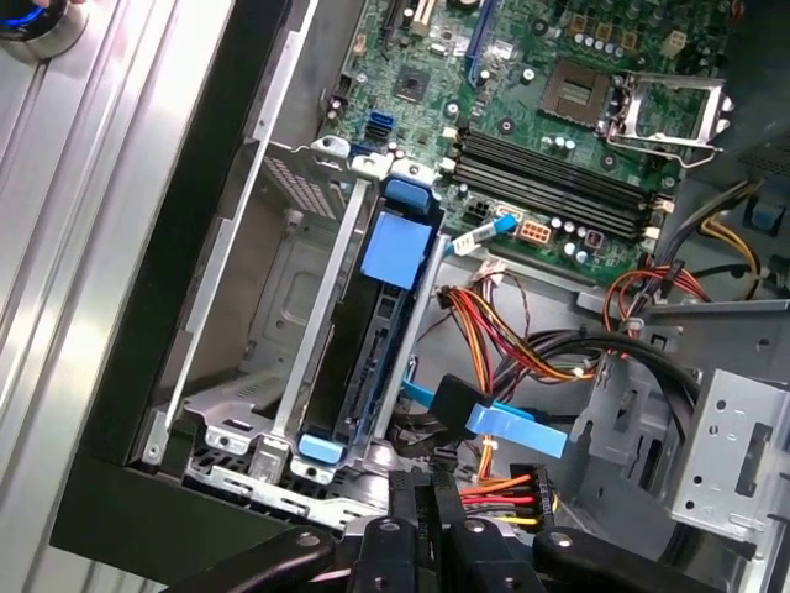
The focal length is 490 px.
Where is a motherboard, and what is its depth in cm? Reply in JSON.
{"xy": [556, 111], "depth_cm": 33.3}
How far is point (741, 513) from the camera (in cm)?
18.4
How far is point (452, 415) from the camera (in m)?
0.141
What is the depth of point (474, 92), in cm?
33.5
